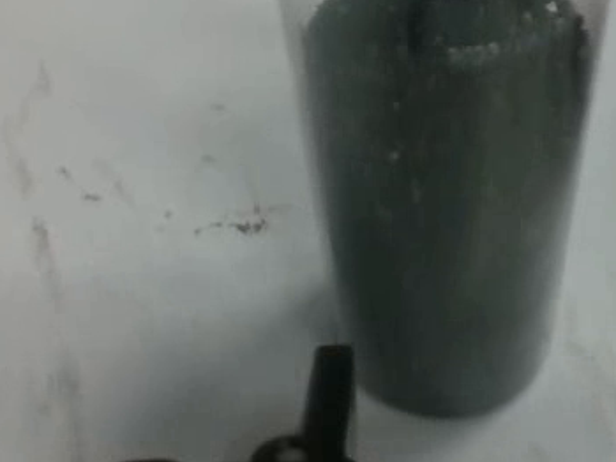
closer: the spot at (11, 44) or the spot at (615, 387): The spot at (615, 387)
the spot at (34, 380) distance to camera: 32 cm
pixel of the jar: (443, 99)
